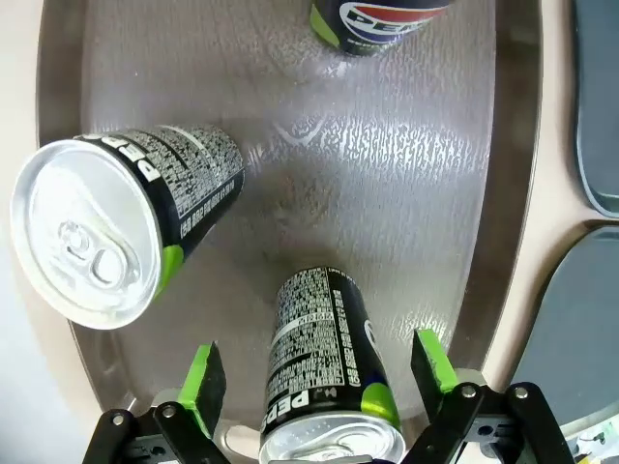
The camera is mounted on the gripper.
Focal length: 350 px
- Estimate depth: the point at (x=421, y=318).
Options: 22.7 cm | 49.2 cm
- 22.7 cm
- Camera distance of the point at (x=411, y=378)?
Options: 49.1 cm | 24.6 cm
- 24.6 cm
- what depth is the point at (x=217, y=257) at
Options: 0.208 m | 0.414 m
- 0.208 m
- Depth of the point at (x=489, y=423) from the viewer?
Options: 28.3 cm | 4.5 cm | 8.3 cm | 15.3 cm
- 8.3 cm
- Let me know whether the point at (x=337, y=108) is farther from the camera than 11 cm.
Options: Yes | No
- Yes
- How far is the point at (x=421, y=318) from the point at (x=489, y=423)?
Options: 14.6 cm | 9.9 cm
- 14.6 cm
